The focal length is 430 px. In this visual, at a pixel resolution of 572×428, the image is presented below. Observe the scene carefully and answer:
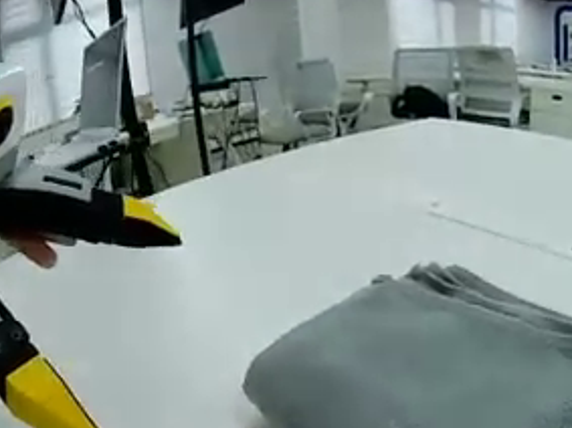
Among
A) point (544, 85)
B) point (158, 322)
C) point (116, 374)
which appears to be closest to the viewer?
point (116, 374)

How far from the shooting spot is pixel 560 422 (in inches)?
5.93

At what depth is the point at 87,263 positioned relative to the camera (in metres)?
0.558

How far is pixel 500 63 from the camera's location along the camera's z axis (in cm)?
246.6

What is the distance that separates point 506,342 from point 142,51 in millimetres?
4954

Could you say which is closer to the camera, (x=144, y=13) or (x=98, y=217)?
(x=98, y=217)

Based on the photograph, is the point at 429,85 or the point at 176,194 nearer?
the point at 176,194

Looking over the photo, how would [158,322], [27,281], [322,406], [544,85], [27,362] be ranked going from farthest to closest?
[544,85] → [27,281] → [158,322] → [322,406] → [27,362]

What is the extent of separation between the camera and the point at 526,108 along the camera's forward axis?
2.488 m

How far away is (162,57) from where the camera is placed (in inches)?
178.14

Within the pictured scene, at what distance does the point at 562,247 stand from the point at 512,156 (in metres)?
0.400

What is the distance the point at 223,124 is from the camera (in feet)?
8.069

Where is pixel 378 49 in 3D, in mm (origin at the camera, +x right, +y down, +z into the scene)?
(950, -1886, 4517)

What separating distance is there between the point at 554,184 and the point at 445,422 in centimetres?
53.0

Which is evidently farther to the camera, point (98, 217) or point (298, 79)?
point (298, 79)

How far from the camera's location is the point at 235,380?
287 mm

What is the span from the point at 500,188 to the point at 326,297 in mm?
357

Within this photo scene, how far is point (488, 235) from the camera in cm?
43.1

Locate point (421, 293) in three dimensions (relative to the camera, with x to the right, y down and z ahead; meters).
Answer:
(0.092, 0.054, 0.278)

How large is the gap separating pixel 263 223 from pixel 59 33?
181.93 inches

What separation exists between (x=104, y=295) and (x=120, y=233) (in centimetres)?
22.9

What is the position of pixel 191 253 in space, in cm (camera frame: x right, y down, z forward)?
(-11.7, 4.5, 51.6)

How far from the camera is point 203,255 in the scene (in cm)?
50.5
